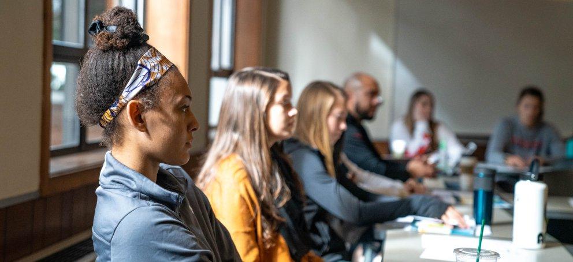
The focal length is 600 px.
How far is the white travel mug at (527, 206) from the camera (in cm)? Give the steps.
Opposite edges: (530, 172), (528, 249)
Real span ≈ 23.6 cm
Apparent span = sqrt((530 - 528)^2 + (249 - 172)^2) = 77 px
Distance = focal length * real span / apparent span = 600 * 23.6 / 77 = 183.9 cm
